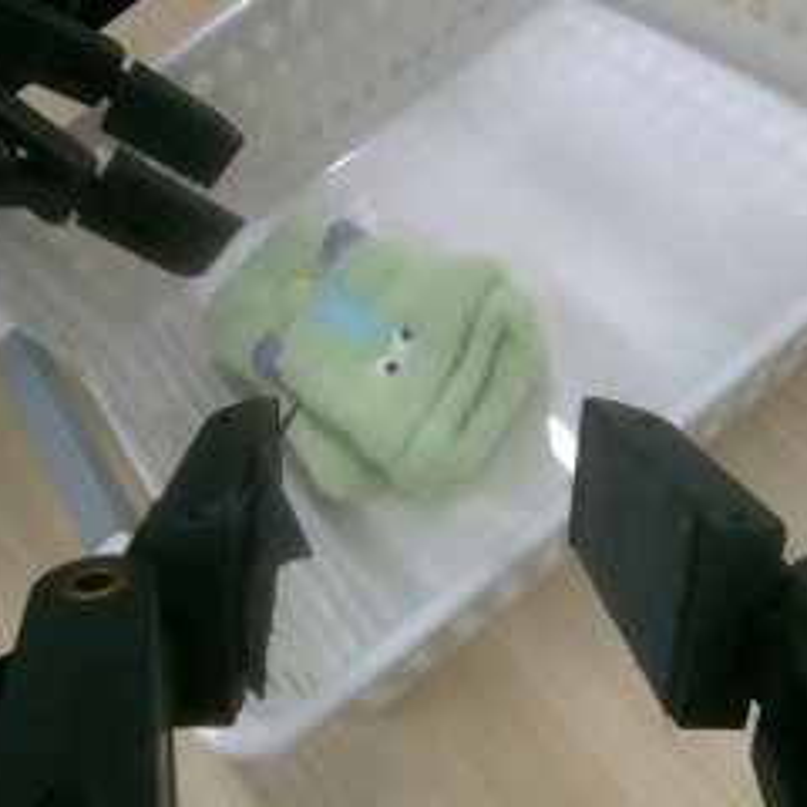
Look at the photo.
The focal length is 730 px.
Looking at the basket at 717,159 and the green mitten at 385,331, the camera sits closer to the green mitten.
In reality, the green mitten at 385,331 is 7.2 cm wide.
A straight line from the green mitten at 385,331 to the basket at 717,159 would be 14.9 cm long.
